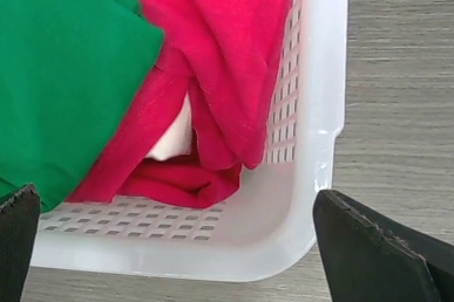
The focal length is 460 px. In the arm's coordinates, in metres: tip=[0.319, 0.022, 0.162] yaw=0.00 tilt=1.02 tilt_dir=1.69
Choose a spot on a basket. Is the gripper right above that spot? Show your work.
Basket: at (245, 239)
Going straight down, the gripper lands at: (219, 201)
Offset right in the picture: about 0.016 m
Offset up in the picture: about -0.016 m
Picture right, in the arm's axes = (cos(yaw), sin(yaw)) = (cos(0.00), sin(0.00)) = (1.000, 0.000)
Picture up, in the arm's axes = (-sin(yaw), cos(yaw)) = (0.000, 1.000)
Move = offset right * picture right + offset up * picture up = 0.016 * (1.000, 0.000) + (-0.016) * (0.000, 1.000) = (0.016, -0.016) m
Target = tip + move = (0.319, 0.022) + (0.016, -0.016) = (0.335, 0.006) m
Length of the move = sqrt(0.016^2 + (-0.016)^2) = 0.023 m
Lined up (within 0.02 m)? 0.023 >= 0.02, so no
